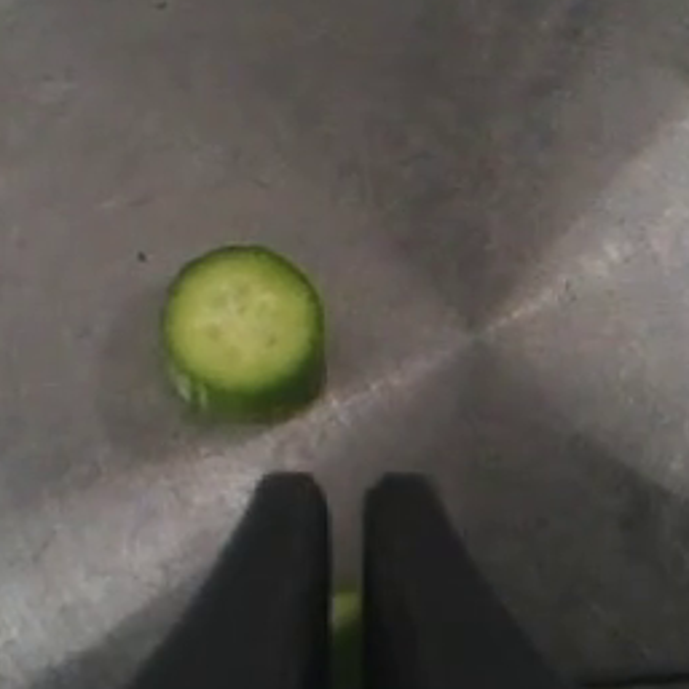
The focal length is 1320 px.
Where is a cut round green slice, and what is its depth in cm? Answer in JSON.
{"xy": [245, 333], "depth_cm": 20.3}
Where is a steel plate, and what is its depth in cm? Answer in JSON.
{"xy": [687, 172], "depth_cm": 25.2}
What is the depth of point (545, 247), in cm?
23.7
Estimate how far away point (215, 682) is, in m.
0.082
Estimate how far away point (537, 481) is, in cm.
21.7
